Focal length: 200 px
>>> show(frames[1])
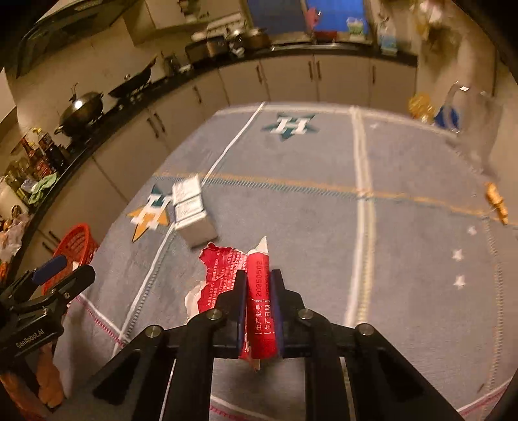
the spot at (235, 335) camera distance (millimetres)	65
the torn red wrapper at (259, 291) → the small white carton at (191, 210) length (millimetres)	121
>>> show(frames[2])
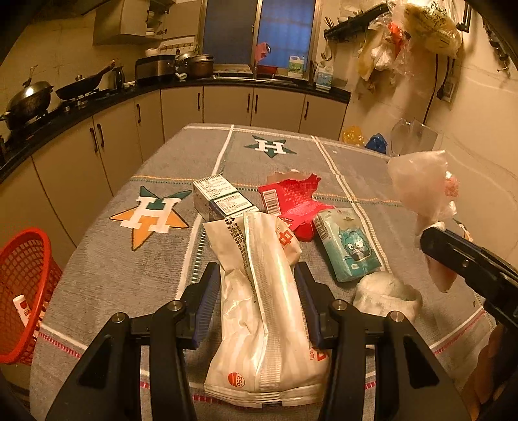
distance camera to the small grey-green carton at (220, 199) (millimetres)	189
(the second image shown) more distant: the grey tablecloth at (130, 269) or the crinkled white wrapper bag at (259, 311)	grey tablecloth
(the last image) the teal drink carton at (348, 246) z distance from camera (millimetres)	172
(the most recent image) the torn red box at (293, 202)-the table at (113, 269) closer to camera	table
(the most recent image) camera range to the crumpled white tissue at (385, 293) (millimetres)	114
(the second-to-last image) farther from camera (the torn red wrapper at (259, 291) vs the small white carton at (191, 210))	small white carton
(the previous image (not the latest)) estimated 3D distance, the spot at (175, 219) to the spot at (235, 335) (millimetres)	200
